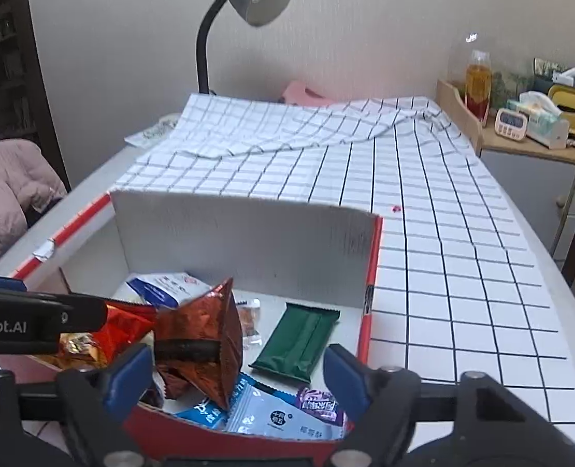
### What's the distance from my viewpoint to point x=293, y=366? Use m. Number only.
0.302

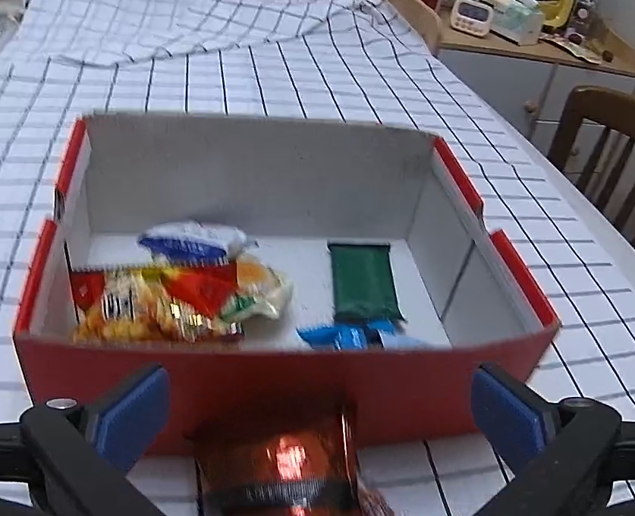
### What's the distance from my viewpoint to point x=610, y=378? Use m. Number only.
0.406

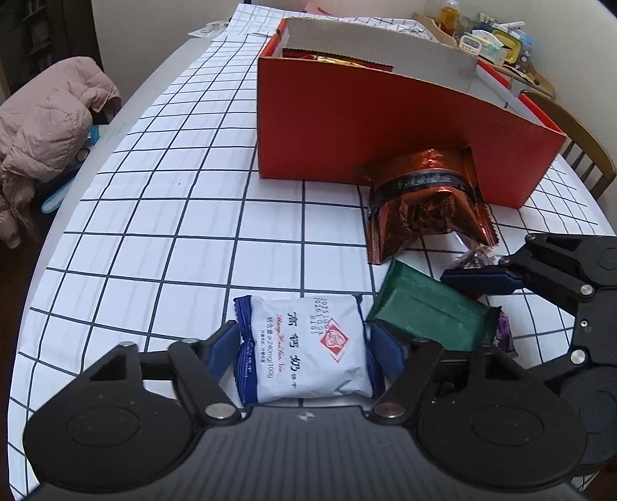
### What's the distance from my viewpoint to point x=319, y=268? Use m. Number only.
0.191

